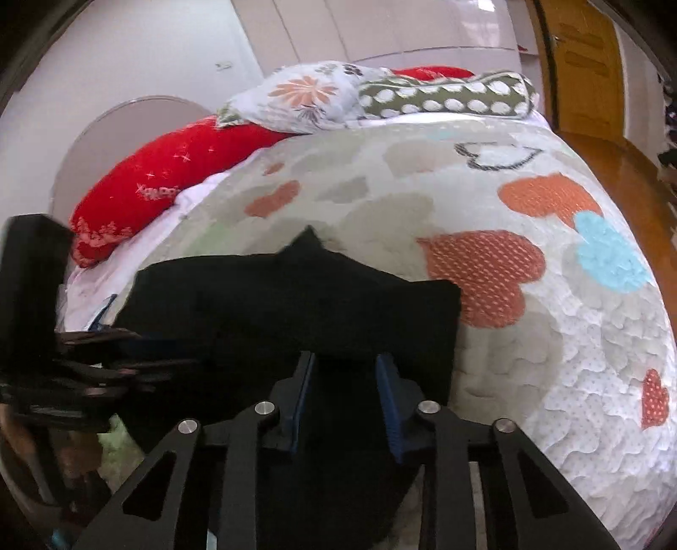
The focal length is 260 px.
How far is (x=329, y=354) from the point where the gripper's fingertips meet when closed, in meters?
0.013

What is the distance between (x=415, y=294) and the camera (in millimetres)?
141

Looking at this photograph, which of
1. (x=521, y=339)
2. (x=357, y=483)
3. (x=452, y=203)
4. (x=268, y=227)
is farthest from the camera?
(x=268, y=227)

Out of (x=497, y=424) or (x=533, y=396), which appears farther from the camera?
(x=533, y=396)

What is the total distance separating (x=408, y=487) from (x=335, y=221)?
23.0 cm

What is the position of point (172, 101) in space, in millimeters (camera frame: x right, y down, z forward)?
(-1205, -1325, 1141)

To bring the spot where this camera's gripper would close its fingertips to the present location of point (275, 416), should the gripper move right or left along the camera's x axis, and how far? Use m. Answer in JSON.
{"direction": "left", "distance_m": 0.023}

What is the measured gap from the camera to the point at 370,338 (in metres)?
0.136

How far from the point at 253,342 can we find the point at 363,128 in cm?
51.8

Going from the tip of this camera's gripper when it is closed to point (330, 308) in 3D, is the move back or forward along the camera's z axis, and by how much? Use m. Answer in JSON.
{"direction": "forward", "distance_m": 0.028}

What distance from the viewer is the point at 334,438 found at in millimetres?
114

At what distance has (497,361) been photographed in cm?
12.1

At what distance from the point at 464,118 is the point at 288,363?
54.6 centimetres

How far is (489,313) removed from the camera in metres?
0.139

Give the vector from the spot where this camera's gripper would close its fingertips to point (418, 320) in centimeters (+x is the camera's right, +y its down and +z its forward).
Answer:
(3.7, -2.1, 0.3)

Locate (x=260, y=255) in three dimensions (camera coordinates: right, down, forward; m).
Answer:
(-0.078, -0.033, 0.229)

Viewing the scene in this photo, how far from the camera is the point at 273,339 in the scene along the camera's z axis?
0.157 meters

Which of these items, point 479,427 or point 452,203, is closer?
point 479,427

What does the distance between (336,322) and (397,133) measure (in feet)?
1.331

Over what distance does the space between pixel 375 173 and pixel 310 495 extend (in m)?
0.323

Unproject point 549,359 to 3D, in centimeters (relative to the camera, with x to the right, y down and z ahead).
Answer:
(11.4, 3.8, 10.8)

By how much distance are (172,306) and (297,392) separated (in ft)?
0.649

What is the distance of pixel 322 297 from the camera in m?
0.165

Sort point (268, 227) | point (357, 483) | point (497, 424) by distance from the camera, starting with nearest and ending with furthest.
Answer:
point (497, 424) → point (357, 483) → point (268, 227)

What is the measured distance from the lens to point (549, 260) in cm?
14.3

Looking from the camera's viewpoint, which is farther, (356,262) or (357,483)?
(356,262)

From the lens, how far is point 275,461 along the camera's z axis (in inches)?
2.53
